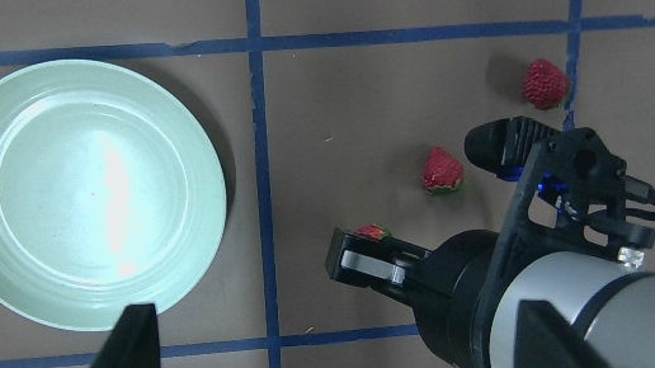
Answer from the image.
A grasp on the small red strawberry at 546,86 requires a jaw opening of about 3.3 centimetres.
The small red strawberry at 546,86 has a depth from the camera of 42.6 centimetres.
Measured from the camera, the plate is 44.1 centimetres away.
